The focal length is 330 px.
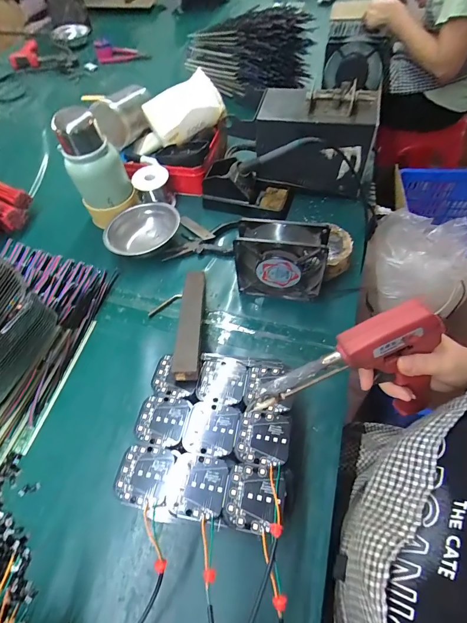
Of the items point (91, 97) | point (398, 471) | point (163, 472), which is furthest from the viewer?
point (91, 97)

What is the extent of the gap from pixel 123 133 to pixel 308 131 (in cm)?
36.7

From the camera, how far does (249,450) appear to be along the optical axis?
0.329m

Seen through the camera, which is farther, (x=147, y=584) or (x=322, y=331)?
(x=322, y=331)

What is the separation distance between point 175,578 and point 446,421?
30.7cm

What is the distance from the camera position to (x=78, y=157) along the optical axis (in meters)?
0.504

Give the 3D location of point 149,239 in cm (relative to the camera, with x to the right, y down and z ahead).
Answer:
(-15.2, -13.1, 59.6)

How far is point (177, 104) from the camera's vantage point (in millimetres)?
621

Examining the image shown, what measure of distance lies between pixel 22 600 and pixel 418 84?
58.54 inches

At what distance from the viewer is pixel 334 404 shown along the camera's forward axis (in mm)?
403

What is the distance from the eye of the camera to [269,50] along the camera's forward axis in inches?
28.08

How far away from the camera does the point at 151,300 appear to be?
51.8 centimetres

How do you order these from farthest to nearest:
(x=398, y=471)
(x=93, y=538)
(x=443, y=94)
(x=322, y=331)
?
(x=443, y=94) → (x=322, y=331) → (x=93, y=538) → (x=398, y=471)

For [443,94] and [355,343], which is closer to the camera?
[355,343]

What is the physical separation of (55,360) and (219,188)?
1.241 feet

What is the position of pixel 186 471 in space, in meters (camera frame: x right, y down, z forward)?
(-0.046, 0.156, 0.322)

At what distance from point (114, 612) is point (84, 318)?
0.349m

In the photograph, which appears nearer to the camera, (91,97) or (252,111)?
(252,111)

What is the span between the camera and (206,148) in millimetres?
581

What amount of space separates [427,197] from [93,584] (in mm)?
1448

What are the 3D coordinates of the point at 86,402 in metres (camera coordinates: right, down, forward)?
(-0.199, 0.123, 0.448)

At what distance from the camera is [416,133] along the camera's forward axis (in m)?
1.196

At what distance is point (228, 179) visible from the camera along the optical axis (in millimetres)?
561
